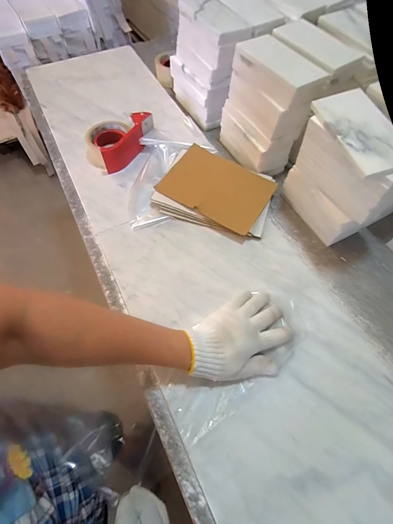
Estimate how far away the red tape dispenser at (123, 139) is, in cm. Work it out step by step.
Edge pixels: (88, 129), (152, 129)
Physical size ≈ 13.4 cm
Size in pixels = 152 - 88 = 64 px
Focal length ≈ 280 px
Distance = focal length * physical size / size in pixels = 280 * 13.4 / 64 = 58.6 cm
